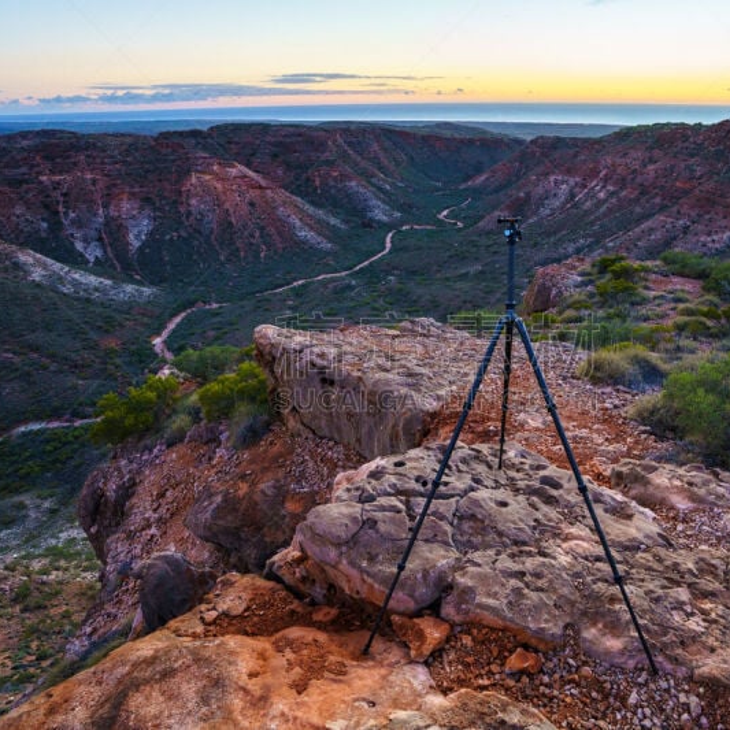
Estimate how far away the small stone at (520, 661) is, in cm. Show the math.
Edge pixels: (504, 661), (542, 661)
Physical size ≈ 24.1 cm
Size in the image = 542 − 504 = 38 px
Focal length ≈ 530 px
Depth = focal length × physical size / size in the image = 530 × 24.1 / 38 = 336.1 cm
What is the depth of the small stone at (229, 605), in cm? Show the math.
Edge pixels: (215, 605), (247, 605)
Physical size ≈ 26.2 cm
Size in the image = 247 − 215 = 32 px
Depth = focal length × physical size / size in the image = 530 × 26.2 / 32 = 433.9 cm
